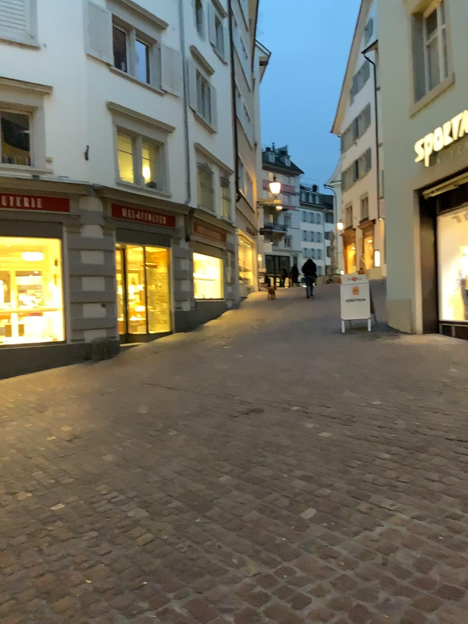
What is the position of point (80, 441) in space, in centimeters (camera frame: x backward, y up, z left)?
(-471, -124, 139)

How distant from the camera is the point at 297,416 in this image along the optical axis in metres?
4.47

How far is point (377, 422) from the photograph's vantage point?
160 inches

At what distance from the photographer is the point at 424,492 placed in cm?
278

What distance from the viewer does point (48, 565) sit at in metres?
2.58

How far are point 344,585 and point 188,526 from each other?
38.5 inches

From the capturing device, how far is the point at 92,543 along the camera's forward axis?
273 centimetres

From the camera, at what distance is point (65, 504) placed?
3.29 m

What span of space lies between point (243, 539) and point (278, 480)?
0.69 metres

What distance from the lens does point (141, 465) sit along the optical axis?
383 centimetres

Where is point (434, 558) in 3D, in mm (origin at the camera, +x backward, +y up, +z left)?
(-2180, -1066, -846)

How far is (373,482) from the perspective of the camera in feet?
9.78

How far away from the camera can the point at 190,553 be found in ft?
8.16

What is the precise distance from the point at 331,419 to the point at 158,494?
166cm

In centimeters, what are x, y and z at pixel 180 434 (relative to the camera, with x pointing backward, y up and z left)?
(-449, -112, 46)
